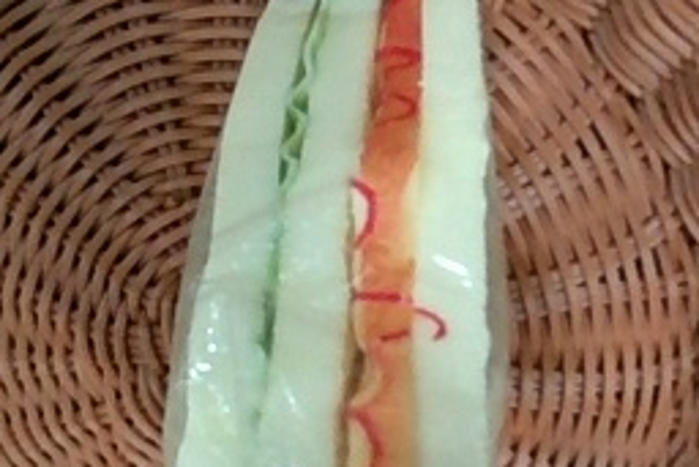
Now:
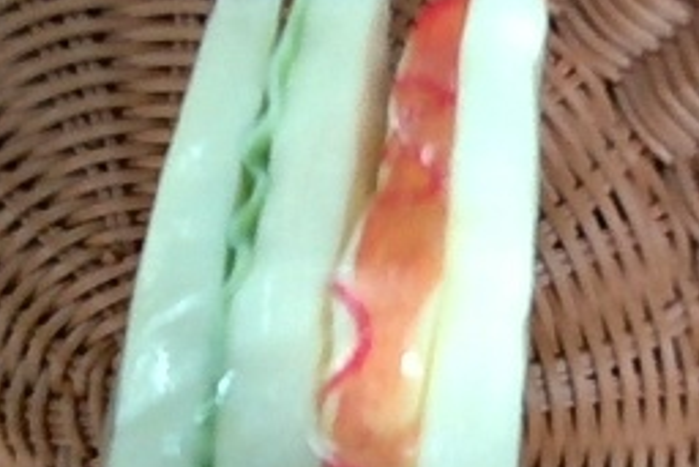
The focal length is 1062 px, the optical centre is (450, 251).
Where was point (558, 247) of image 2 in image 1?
[547, 174]
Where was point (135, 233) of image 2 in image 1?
[191, 181]
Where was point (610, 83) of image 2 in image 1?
[584, 31]
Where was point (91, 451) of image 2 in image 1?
[165, 368]
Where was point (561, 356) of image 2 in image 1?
[554, 268]
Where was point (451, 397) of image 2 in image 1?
[436, 281]
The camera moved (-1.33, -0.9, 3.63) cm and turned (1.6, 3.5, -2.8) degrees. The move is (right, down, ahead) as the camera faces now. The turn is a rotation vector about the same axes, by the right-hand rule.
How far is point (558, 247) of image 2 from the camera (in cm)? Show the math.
Match in image 1: (547, 174)
Lens distortion: small
With the camera's turn undone = (547, 174) rotated by (-1.6, -3.5, 2.8) degrees = (485, 207)
Disparity in x = 485 - 558 = -73 px
Pixels from centre = 485 - 450 = 35 px
Depth = (focal length × move right - pixels from centre × move ahead) / disparity = (1062 × (-1.33) - 35 × 3.63) / (-73) = (-1412.46 - 127.05) / (-73) = -1539.51 / (-73) = 21.1 cm
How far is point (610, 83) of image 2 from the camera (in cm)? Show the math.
Match in image 1: (584, 31)
Lens distortion: small
With the camera's turn undone = (584, 31) rotated by (-1.6, -3.5, 2.8) degrees = (528, 68)
Disparity in x = 528 - 610 = -82 px
Pixels from centre = 528 - 450 = 78 px
Depth = (focal length × move right - pixels from centre × move ahead) / disparity = (1062 × (-1.33) - 78 × 3.63) / (-82) = (-1412.46 - 283.14) / (-82) = -1695.6 / (-82) = 20.7 cm
